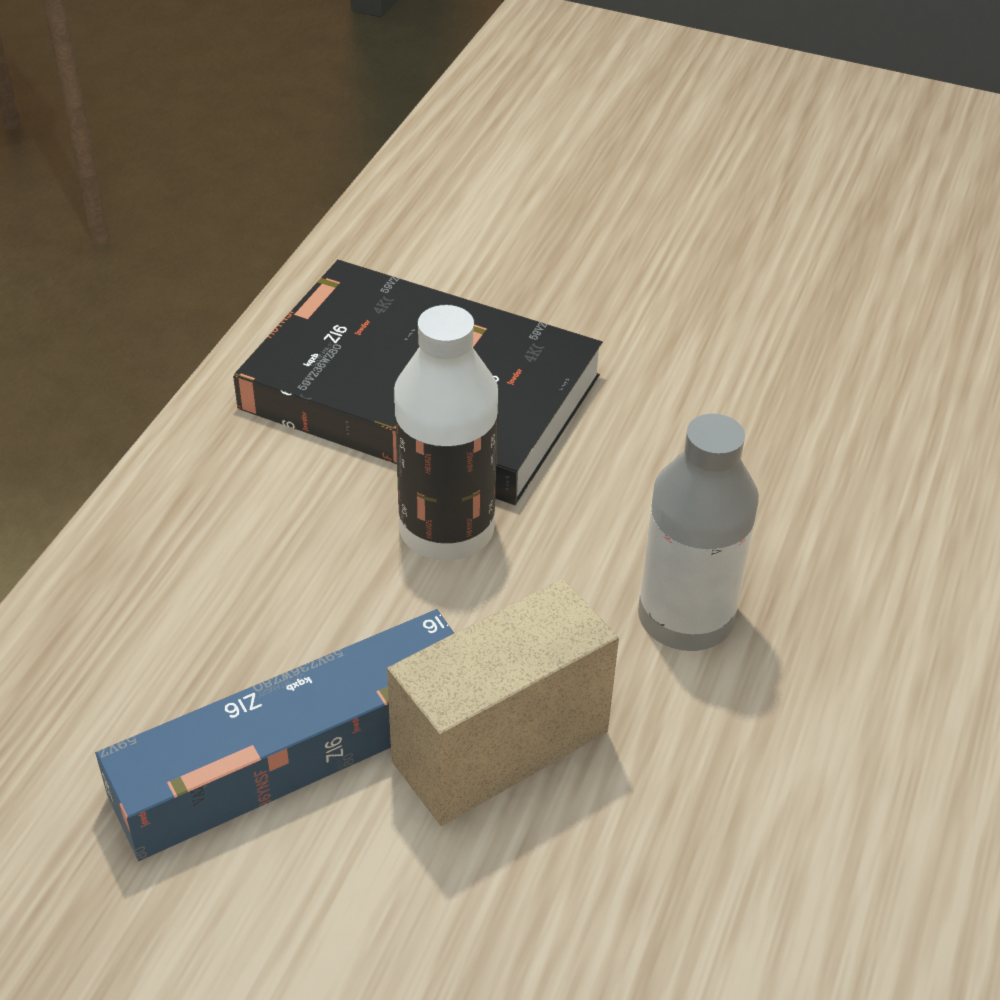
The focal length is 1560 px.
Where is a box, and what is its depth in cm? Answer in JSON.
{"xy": [259, 741], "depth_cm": 78.6}
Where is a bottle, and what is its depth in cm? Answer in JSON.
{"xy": [446, 440], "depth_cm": 86.0}
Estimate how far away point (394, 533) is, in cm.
94.5
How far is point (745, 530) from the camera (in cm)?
82.7
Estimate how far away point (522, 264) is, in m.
1.14
